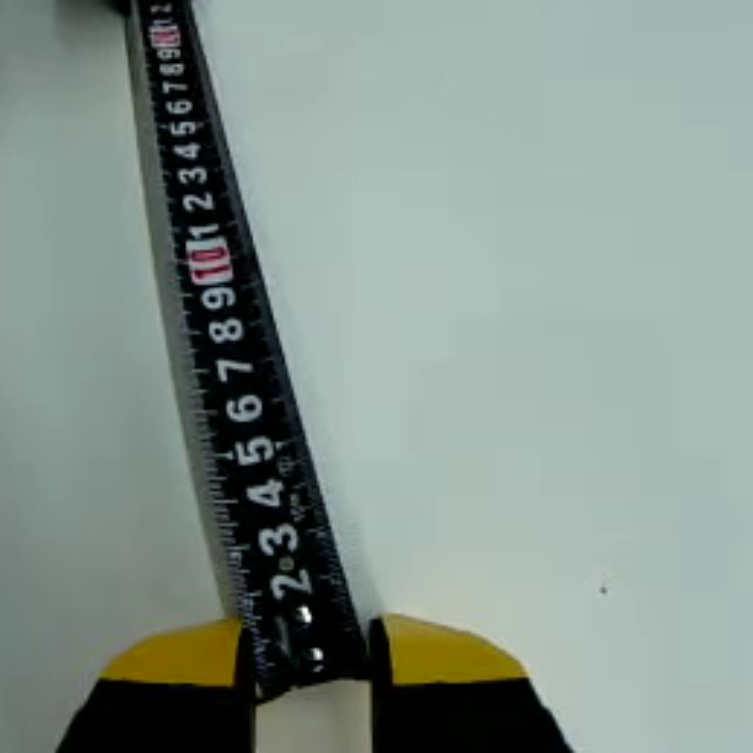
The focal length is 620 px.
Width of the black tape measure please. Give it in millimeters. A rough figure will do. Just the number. 24
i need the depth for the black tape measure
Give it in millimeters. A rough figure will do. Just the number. 119
